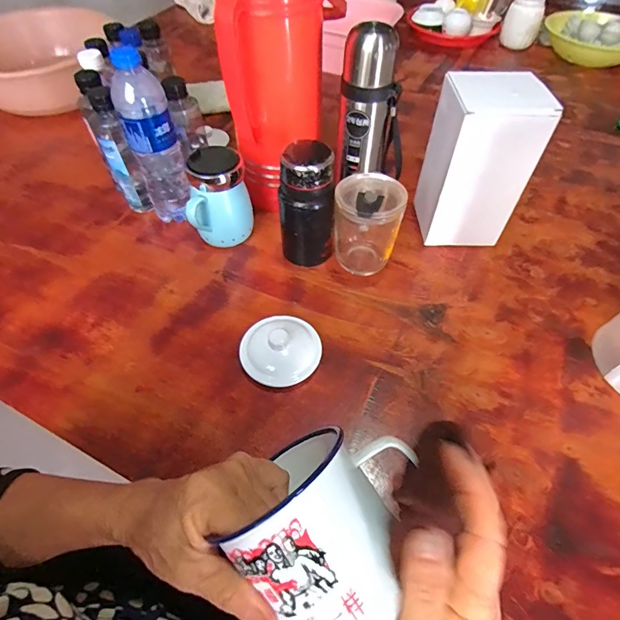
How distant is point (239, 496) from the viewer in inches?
8.84

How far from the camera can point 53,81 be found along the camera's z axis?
0.769 metres

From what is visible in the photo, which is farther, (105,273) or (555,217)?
(555,217)

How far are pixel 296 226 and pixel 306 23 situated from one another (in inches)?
9.29

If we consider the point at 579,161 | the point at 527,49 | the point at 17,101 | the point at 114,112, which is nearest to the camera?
the point at 114,112

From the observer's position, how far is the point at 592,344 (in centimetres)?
48.5

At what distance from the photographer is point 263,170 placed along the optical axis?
1.940ft

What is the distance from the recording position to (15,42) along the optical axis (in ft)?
2.937

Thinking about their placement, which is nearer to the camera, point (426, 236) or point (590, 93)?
point (426, 236)

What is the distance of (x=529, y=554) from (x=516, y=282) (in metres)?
0.333

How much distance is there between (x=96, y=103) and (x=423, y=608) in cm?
64.4

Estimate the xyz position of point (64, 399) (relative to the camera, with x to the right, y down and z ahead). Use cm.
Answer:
(-28.1, 10.3, 45.5)

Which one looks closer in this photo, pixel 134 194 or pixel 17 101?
pixel 134 194

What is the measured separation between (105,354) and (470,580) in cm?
44.6

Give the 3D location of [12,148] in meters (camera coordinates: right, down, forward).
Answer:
(-0.572, -0.312, 0.766)

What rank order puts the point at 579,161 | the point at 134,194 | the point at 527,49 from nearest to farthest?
the point at 134,194 → the point at 579,161 → the point at 527,49

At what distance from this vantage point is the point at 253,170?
1.957 feet

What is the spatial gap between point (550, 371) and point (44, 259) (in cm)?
70.6

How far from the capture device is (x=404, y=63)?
3.321 ft

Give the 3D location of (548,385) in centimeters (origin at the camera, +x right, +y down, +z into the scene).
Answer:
(27.3, 8.7, 45.6)

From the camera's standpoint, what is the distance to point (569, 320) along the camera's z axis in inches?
20.13

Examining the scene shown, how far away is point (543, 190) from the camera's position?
68.0 cm

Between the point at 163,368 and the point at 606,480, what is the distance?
484 mm
